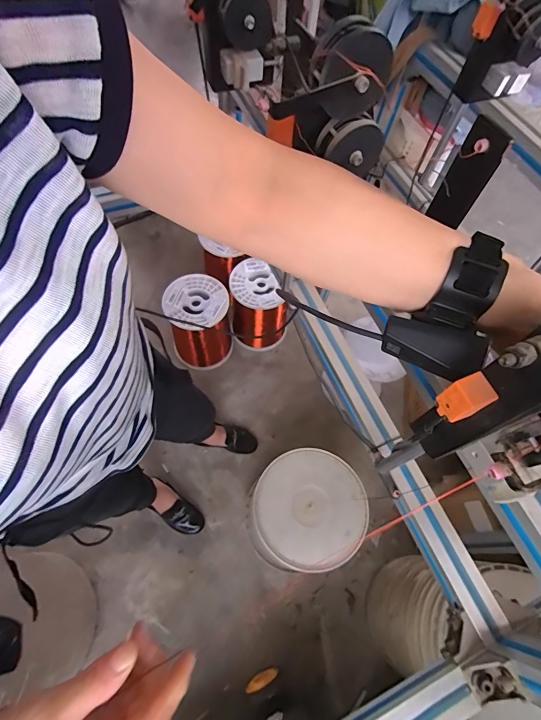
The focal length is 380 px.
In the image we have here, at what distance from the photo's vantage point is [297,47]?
291mm

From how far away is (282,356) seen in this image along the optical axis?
147.4 cm

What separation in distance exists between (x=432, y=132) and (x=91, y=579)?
4.876 feet

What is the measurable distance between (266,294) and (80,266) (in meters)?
1.040

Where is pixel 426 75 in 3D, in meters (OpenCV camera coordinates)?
(0.276, -0.503, 0.661)

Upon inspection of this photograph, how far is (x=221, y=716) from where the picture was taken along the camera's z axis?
98.6cm

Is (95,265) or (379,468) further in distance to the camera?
(379,468)

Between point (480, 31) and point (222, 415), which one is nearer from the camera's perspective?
point (480, 31)

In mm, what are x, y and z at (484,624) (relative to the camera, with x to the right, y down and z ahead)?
(251, 311, 441)

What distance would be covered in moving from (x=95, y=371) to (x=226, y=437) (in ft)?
3.494

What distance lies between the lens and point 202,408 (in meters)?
0.847

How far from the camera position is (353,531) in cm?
84.5

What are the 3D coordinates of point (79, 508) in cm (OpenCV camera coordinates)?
(-24.3, 18.9, 47.8)

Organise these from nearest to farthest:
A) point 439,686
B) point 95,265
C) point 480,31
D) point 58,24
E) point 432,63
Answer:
1. point 58,24
2. point 95,265
3. point 439,686
4. point 480,31
5. point 432,63

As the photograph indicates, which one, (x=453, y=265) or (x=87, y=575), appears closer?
(x=453, y=265)

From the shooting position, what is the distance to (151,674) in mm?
248

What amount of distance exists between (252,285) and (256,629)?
3.470 ft

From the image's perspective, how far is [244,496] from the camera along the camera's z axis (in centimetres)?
121.4

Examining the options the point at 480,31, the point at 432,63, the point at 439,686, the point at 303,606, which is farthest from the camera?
the point at 303,606

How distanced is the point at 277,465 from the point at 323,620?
55.8cm

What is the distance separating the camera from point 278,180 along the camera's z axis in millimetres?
249

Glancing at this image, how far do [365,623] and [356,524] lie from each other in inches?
18.74

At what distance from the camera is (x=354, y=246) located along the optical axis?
0.258 metres
